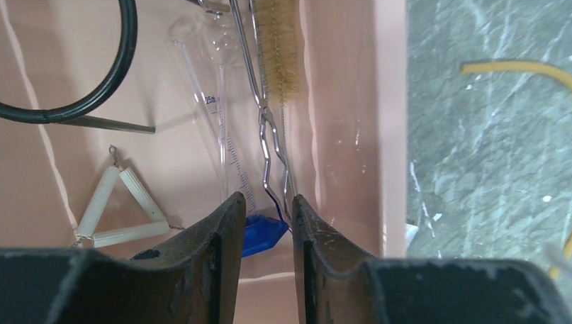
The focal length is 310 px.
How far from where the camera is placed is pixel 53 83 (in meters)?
0.210

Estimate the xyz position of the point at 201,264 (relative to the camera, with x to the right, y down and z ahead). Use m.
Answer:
(-0.018, 0.022, 0.065)

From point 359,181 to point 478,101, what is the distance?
0.635 ft

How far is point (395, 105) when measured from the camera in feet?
0.368

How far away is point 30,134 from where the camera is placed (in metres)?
0.190

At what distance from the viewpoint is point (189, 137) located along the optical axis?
0.817ft

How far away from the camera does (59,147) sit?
0.689 ft

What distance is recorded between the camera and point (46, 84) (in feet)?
0.672

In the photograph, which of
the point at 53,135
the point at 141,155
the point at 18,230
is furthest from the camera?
the point at 141,155

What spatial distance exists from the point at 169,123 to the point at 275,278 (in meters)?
0.171

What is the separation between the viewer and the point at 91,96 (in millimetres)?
117

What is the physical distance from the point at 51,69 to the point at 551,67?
0.397 m

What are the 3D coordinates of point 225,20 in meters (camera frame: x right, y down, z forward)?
(-0.045, -0.105, 0.226)

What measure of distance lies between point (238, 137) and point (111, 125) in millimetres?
99

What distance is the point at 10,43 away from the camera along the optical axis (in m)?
0.183

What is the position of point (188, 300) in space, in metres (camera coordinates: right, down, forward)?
(-0.018, 0.026, 0.056)

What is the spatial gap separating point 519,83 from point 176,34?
0.953 feet

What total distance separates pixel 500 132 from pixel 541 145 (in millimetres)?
46

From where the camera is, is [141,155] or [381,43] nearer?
[381,43]

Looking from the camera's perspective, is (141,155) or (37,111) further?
(141,155)

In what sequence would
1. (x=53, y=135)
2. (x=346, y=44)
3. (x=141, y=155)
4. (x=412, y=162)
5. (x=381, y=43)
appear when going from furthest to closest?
(x=412, y=162)
(x=141, y=155)
(x=53, y=135)
(x=346, y=44)
(x=381, y=43)

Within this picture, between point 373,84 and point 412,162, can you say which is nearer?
point 373,84

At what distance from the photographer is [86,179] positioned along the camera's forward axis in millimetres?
233
